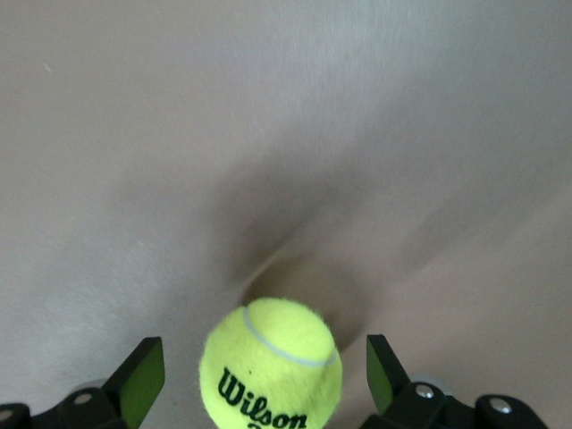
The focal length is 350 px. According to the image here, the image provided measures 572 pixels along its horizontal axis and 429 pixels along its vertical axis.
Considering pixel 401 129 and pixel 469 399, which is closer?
pixel 401 129

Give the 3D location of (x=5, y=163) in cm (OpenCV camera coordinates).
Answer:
(-14.5, -2.7, 17.6)

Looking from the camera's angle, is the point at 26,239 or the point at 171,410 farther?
the point at 171,410

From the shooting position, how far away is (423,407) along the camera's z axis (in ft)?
0.318

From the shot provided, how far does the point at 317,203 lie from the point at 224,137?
2.34 inches

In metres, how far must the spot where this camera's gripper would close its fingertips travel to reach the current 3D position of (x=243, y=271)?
0.043

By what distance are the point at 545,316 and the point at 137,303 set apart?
238mm

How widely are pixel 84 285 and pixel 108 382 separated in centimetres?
9.4

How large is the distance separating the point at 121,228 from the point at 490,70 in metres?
0.209

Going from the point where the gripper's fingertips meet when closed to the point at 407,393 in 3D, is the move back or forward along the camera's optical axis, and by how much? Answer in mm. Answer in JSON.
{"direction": "back", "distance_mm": 60}

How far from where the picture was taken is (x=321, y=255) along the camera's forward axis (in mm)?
192

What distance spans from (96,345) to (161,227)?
8.2 cm

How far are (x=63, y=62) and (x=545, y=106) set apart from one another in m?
0.244

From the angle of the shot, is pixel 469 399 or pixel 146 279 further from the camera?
pixel 469 399

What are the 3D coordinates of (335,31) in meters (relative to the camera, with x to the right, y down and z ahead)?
(0.023, -0.090, 0.168)

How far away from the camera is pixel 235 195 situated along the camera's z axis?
0.183 metres

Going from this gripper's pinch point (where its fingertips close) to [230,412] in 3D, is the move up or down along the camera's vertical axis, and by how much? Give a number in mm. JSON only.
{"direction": "down", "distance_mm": 25}

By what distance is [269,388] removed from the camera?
14.5 centimetres

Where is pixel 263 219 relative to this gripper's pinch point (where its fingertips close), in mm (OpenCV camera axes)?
(-3, -58, 23)

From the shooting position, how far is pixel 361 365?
0.679ft

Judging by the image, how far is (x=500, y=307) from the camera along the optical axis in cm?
20.1

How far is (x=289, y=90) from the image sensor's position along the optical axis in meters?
0.173

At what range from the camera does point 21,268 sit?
188 millimetres

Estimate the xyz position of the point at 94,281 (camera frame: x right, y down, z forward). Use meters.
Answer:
(-0.107, 0.036, 0.190)

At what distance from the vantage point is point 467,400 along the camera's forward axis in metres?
0.214
